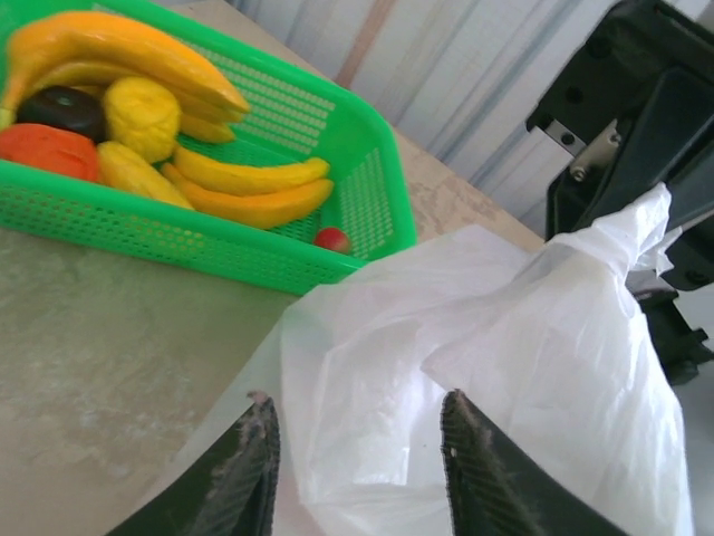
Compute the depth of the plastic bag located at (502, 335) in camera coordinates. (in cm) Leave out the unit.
11.3
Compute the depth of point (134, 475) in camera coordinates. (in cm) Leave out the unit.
26.9
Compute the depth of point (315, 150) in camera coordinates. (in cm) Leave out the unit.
52.4
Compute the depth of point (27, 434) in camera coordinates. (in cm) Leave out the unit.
25.6
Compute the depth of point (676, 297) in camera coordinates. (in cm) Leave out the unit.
44.6
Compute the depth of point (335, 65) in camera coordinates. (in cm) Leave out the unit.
75.7
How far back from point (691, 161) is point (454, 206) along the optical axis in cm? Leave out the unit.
53.2
